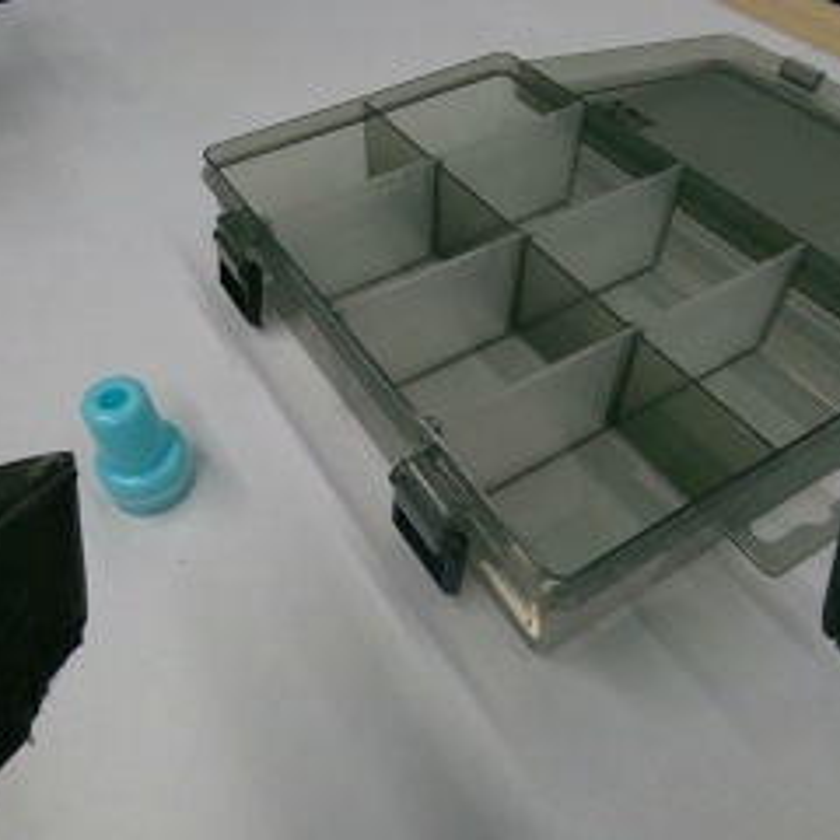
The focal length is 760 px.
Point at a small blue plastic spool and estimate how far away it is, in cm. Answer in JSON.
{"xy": [145, 460], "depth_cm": 20.7}
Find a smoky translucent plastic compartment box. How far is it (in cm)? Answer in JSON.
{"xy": [628, 264], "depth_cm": 26.4}
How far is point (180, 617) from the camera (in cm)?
19.8
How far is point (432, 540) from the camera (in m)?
0.181
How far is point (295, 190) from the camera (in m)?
0.288
